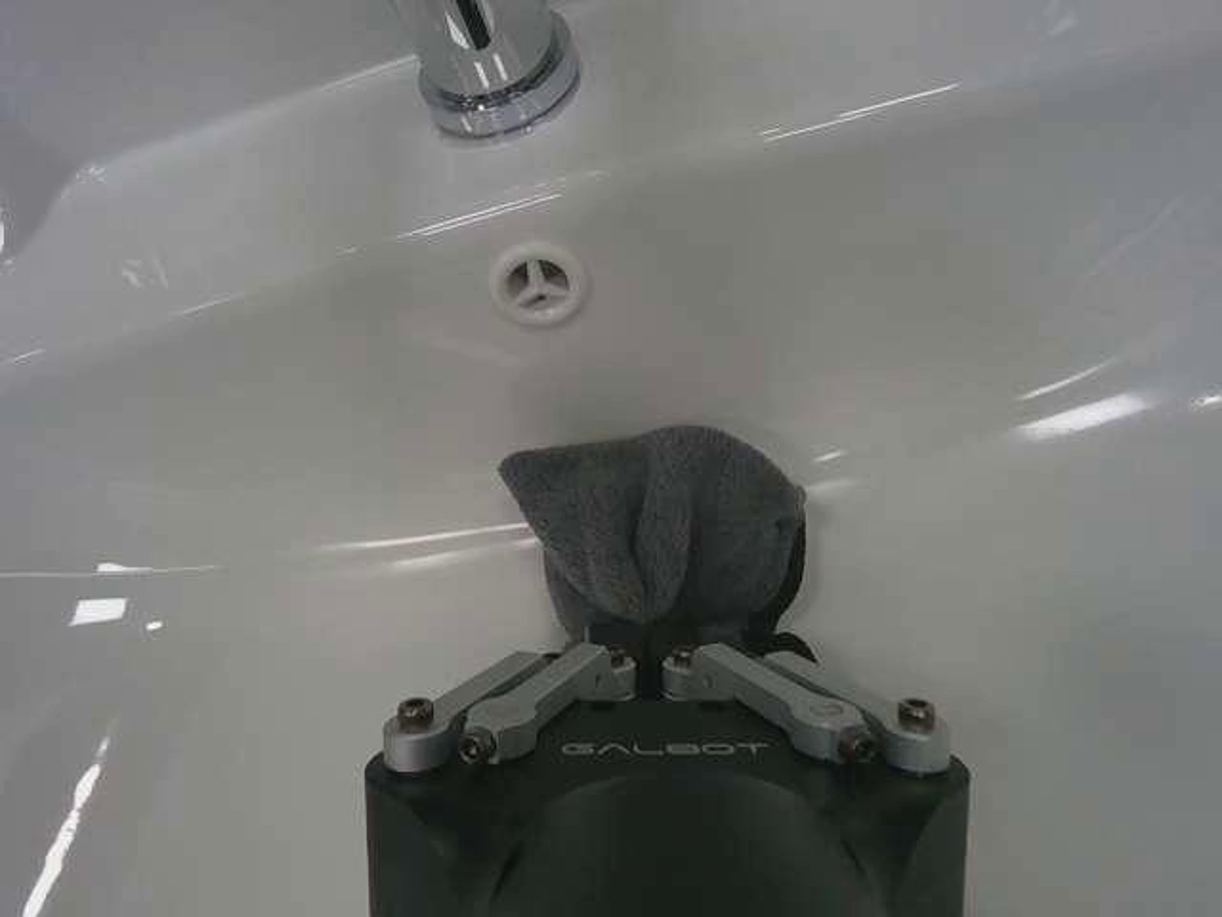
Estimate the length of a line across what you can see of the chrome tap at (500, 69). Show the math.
Real size ≈ 4.7 cm
Edge pixels: (419, 69), (579, 69)
Size in pixels = 579 - 419 = 160 px
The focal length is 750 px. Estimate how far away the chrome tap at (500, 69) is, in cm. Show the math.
Distance from the camera = focal length * real size / size in pixels = 750 * 4.7 / 160 = 22.0 cm
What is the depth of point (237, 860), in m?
0.247
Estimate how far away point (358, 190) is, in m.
0.229
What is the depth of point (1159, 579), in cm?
20.9
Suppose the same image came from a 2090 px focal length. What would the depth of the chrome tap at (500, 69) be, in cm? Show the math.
Distance from the camera = focal length * real size / size in pixels = 2090 * 4.7 / 160 = 61.4 cm
